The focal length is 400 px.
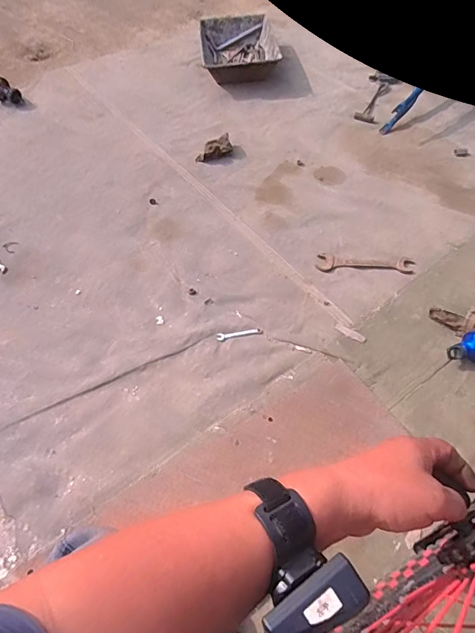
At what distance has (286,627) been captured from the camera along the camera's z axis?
0.813ft

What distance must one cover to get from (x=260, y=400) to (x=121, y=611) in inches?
25.59

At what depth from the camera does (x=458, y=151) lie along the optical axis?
4.330 ft

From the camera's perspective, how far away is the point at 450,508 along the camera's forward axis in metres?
0.31

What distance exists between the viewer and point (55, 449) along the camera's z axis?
2.682 feet

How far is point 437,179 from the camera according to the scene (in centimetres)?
125.3

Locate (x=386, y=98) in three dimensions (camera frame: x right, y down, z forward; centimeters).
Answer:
(56.1, -82.1, 150.5)

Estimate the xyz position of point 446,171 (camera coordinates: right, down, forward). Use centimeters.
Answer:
(66.5, -46.0, 126.9)

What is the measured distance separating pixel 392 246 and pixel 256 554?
100.2 centimetres

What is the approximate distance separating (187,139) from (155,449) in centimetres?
105.1

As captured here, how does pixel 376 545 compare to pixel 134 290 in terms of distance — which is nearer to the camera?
pixel 376 545

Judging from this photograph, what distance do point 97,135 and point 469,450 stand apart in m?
1.45

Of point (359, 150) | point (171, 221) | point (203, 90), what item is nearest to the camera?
point (171, 221)

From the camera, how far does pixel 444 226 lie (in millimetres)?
1144

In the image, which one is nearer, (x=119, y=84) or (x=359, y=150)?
(x=359, y=150)

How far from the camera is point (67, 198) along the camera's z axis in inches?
48.39

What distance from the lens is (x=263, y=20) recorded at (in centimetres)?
169.6

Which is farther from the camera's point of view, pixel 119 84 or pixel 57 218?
pixel 119 84

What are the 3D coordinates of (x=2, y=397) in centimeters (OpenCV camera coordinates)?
(-52.3, 18.0, 89.0)

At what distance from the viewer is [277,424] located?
2.702 feet

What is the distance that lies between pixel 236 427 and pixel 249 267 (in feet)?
1.43

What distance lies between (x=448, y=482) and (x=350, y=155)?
1197 millimetres

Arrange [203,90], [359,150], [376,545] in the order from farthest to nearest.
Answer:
[203,90], [359,150], [376,545]
